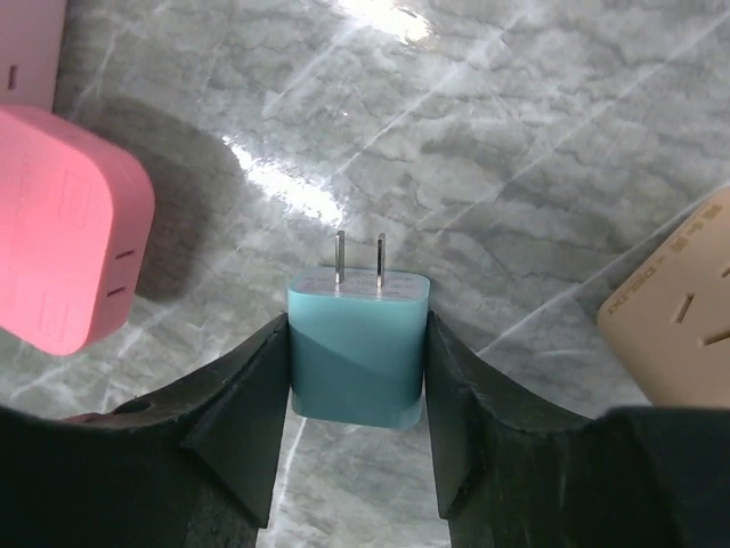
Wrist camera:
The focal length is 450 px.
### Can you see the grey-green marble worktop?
yes

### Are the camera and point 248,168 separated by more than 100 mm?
yes

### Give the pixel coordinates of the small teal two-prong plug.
358,356

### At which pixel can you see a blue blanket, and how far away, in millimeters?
I don't see a blue blanket.

